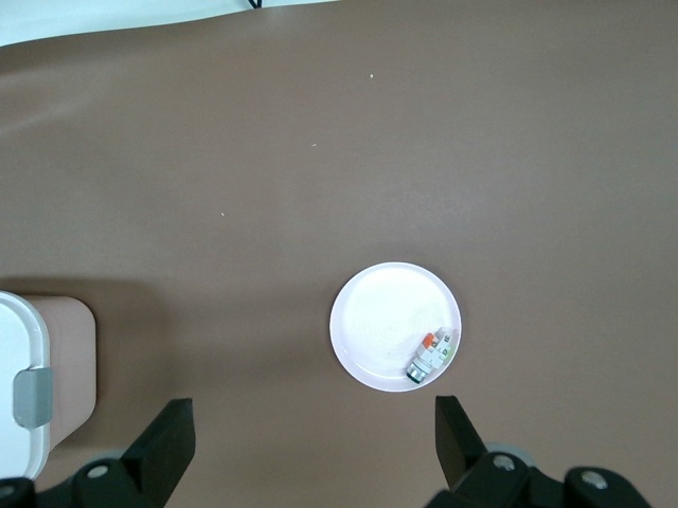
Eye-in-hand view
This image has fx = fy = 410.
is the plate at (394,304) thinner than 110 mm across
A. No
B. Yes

A. No

